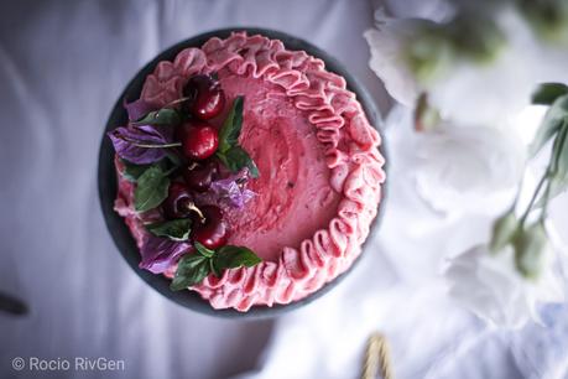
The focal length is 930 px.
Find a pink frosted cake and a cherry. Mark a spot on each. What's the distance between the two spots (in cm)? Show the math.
Pink frosted cake: at (248, 172), depth ≈ 54.3 cm
Cherry: at (204, 97), depth ≈ 53.9 cm
Offset across the image ≈ 5.0 cm
Depth offset = 54.3 - 53.9 = 0.4 cm
Distance = sqrt(offset across the image^2 + depth offset^2) = sqrt(5.0^2 + 0.4^2) = 5.0 cm
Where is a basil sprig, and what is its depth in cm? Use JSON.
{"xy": [210, 264], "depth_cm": 53.4}
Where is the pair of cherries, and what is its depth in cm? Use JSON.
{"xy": [202, 113], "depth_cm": 54.3}
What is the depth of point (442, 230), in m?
0.67
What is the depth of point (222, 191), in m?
0.54
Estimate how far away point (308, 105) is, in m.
0.56
